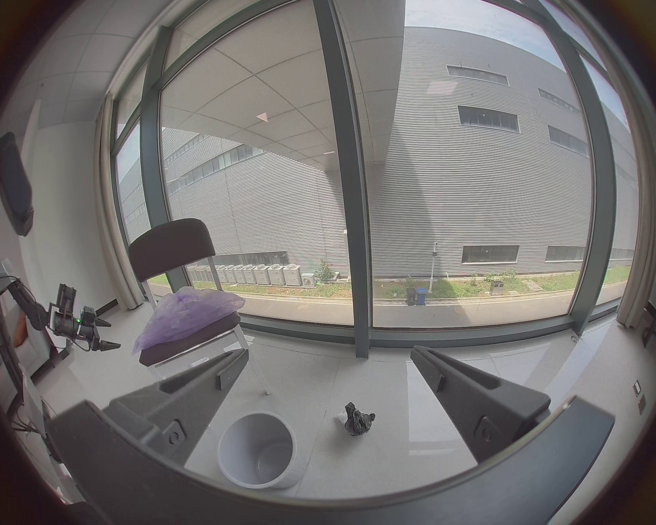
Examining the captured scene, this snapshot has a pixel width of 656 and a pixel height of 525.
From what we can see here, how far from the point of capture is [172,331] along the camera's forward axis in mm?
413

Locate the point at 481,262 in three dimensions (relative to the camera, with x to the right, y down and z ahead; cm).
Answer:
(68.1, 0.1, 62.7)

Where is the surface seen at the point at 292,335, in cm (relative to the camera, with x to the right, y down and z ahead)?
(-20.9, 43.7, 100.8)

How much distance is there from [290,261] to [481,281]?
95.4cm

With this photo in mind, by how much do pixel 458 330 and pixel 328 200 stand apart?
91.6 centimetres

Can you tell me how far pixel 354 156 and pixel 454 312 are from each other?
82.4cm

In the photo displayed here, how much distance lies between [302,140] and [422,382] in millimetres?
1175

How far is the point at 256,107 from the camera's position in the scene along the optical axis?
66.7 cm

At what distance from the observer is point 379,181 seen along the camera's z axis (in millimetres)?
653

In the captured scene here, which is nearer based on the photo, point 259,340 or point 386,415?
point 386,415

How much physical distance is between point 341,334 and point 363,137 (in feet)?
3.047

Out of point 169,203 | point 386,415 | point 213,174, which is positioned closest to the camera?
point 386,415

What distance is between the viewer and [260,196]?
851 millimetres

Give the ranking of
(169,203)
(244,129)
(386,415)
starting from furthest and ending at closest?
1. (169,203)
2. (244,129)
3. (386,415)

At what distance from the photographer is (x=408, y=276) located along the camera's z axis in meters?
0.760

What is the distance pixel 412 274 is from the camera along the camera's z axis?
0.752 m

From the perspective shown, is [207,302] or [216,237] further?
[216,237]

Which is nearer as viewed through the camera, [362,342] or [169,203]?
[362,342]

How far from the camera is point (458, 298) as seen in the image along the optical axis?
714 millimetres

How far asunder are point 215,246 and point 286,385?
0.949m

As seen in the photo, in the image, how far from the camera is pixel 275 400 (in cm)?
63.7

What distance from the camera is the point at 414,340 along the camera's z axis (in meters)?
0.776

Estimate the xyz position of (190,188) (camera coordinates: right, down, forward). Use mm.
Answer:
(-930, -505, 970)
